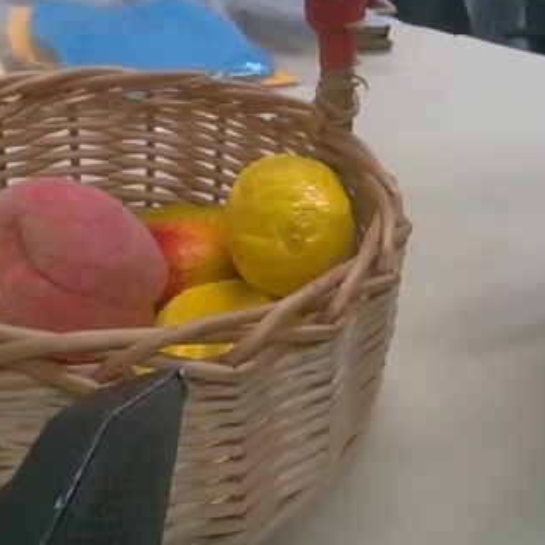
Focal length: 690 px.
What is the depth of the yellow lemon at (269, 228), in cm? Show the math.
True size: about 4.6 cm
Edge pixels: (229, 249), (343, 192)
Size in the image = sqrt((343 - 229)^2 + (249 - 192)^2) = 127 px
Distance = focal length * true size / size in the image = 690 * 4.6 / 127 = 25.0 cm
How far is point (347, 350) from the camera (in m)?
0.212
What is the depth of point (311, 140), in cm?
27.6
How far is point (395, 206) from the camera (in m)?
0.235
